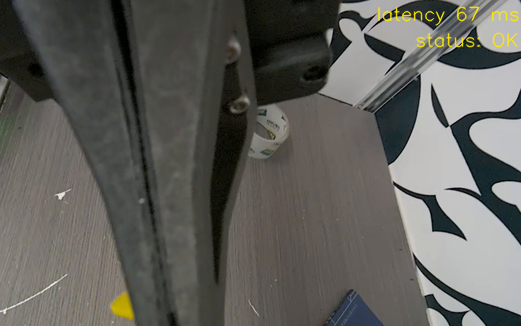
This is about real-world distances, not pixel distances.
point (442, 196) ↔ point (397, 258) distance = 14.2 centimeters.
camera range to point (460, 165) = 69.7 centimeters.
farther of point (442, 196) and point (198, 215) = Point (442, 196).
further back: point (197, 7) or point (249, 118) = Point (249, 118).
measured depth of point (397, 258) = 66.9 centimeters.
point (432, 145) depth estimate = 75.5 centimeters.
